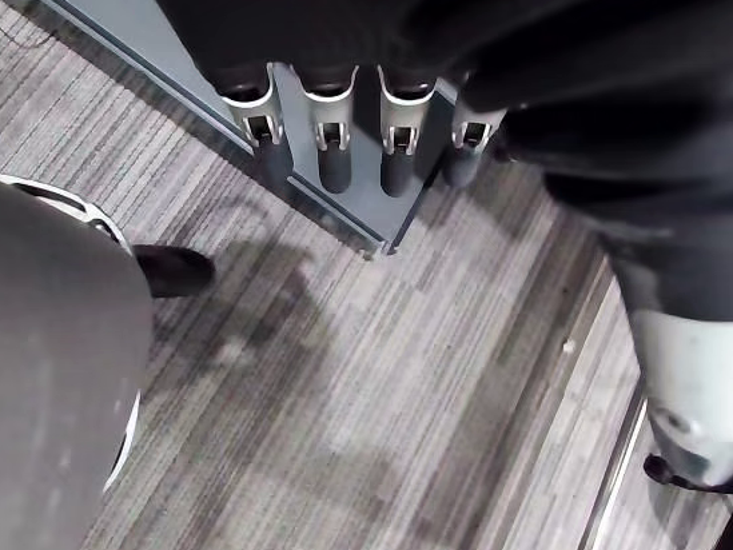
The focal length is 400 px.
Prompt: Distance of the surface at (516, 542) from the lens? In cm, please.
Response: 74.8cm

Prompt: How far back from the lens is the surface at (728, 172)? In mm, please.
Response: 59mm

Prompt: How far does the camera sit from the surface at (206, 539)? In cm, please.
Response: 55.8cm

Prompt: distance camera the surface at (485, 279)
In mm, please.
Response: 742mm

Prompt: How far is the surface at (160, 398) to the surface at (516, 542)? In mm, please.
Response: 679mm

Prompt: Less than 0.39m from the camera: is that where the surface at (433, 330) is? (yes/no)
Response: No

